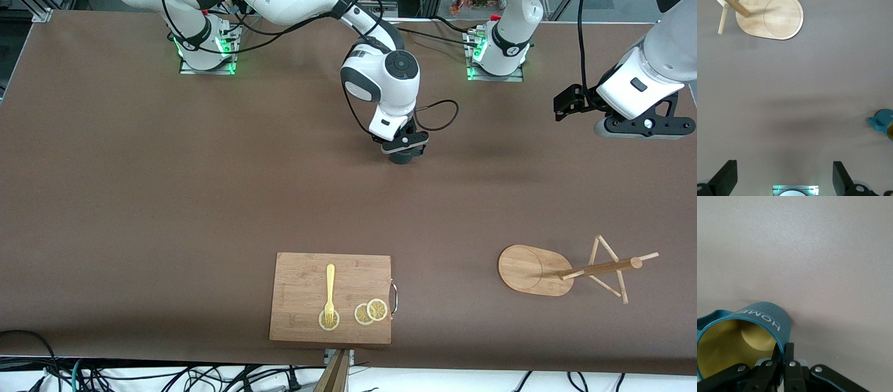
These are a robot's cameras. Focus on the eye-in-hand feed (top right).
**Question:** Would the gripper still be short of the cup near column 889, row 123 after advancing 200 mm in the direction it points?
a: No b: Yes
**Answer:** b

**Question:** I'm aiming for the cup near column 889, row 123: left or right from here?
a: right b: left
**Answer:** a

